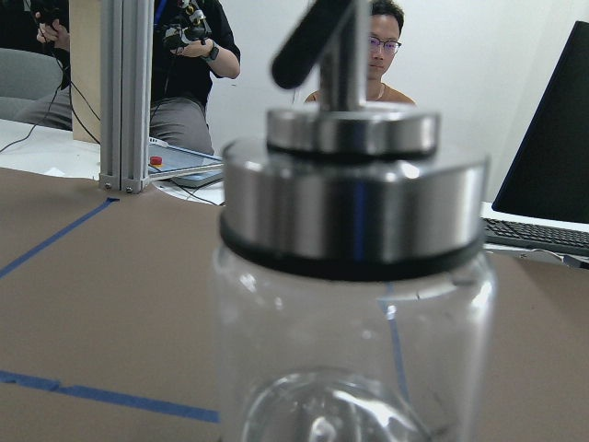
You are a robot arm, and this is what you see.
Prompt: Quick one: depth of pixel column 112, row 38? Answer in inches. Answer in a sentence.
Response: From the lens, pixel column 112, row 38 is about 21.9 in away.

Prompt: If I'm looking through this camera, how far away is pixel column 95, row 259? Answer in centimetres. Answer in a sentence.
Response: The distance from the camera to pixel column 95, row 259 is 46.1 cm.

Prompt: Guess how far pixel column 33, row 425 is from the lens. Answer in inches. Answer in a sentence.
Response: The z-distance from the camera to pixel column 33, row 425 is 10.4 in.

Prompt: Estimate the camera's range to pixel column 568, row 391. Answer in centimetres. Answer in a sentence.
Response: In camera coordinates, pixel column 568, row 391 has a depth of 38.1 cm.

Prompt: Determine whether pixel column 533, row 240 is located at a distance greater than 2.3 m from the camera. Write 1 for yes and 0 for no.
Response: 0

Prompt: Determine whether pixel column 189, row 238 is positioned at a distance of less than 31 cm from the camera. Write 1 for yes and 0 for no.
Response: 0

